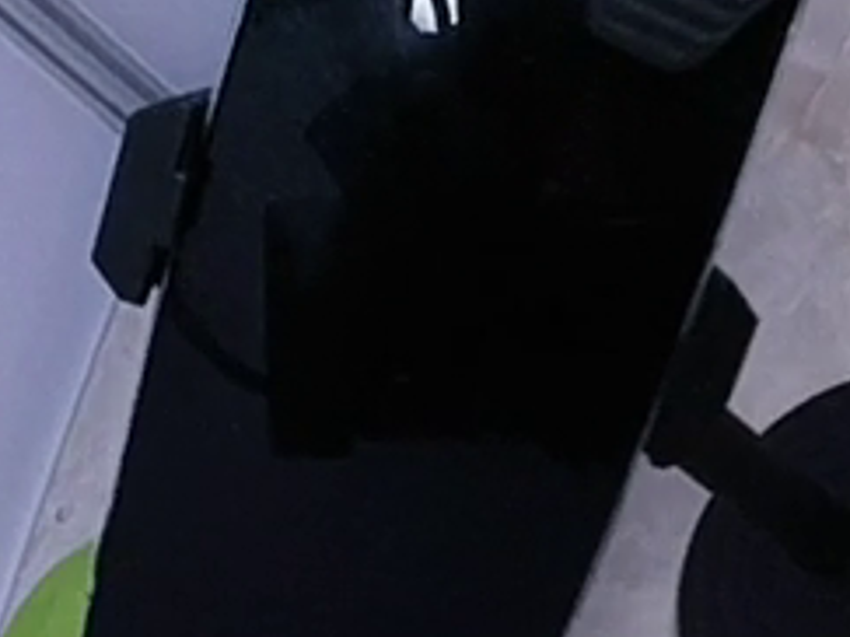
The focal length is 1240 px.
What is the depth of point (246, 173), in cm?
15.7
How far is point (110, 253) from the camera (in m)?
0.153
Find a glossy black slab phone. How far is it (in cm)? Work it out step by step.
Pixel: (445, 243)
Edge pixels: (194, 207), (667, 360)
Size in the image = √((667 - 194)² + (360 - 207)²) = 497 px
Physical size ≈ 6.6 cm
Distance = focal length × physical size / size in the image = 1240 × 6.6 / 497 = 16.5 cm
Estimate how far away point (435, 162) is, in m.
0.158
